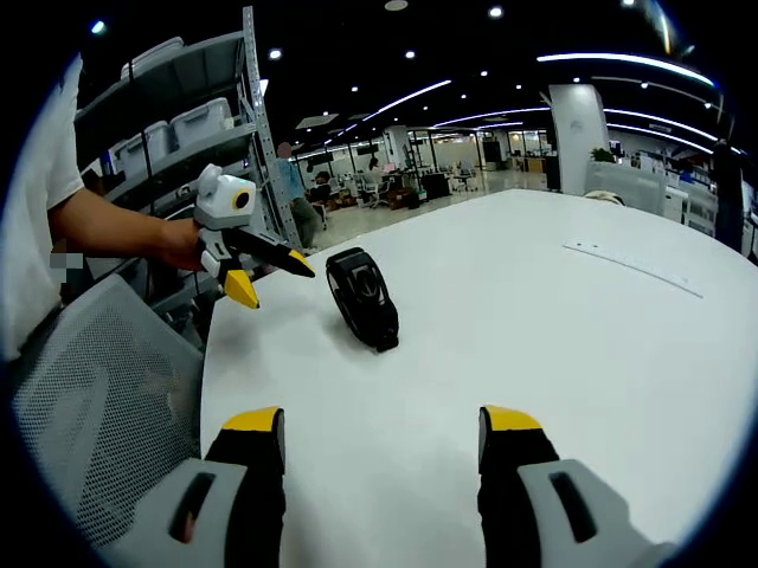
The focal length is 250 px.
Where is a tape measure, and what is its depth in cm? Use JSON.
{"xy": [364, 299], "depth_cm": 23.2}
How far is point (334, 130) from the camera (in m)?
5.083
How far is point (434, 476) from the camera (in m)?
0.123
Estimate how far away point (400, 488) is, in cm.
12.0
